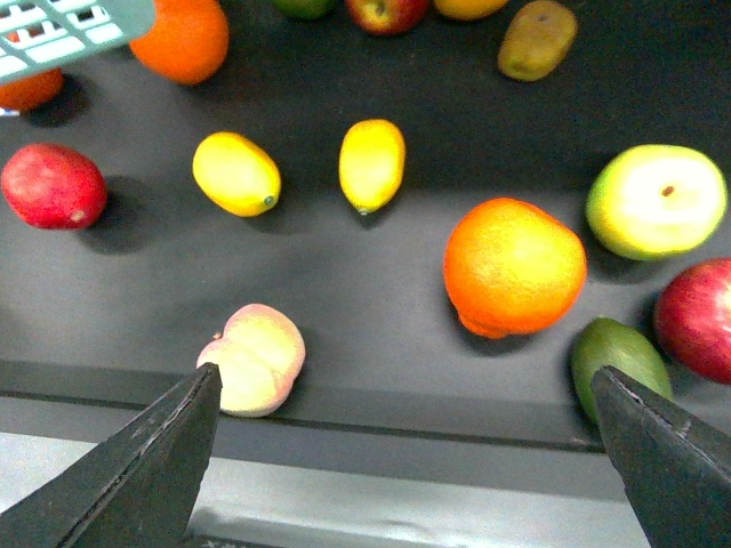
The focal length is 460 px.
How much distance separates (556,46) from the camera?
0.38 meters

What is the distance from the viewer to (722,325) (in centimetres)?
28.1

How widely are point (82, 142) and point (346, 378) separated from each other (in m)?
0.37

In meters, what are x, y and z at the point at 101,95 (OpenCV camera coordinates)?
(-0.284, -0.198, 0.484)

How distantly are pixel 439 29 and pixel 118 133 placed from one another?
13.46 inches

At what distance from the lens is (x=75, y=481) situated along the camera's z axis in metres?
0.07

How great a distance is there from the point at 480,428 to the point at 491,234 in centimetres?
14.8

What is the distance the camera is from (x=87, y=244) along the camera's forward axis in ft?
1.43

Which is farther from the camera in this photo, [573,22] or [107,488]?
[573,22]

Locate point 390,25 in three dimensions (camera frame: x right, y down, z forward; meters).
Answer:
(0.023, -0.236, 0.419)

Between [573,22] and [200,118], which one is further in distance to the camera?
[200,118]

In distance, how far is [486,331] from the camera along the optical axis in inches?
12.95

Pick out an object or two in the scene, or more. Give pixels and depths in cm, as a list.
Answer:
- shelf (343,297): 38.2 cm
- lemon (237,175): 36.9 cm

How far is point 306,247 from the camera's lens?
39.9cm

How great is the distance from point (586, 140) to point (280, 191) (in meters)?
0.27

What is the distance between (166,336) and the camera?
1.311 ft

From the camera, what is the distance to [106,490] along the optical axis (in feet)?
0.21

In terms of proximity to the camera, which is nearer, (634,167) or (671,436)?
(671,436)
